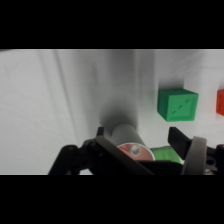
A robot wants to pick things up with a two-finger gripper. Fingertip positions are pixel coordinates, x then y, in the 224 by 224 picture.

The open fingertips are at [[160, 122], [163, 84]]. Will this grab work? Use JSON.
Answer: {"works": true}

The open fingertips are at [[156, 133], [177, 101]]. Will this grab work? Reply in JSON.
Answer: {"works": false, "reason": "finger_hits_object"}

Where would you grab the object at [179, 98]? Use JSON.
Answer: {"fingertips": [[169, 122], [183, 82]]}

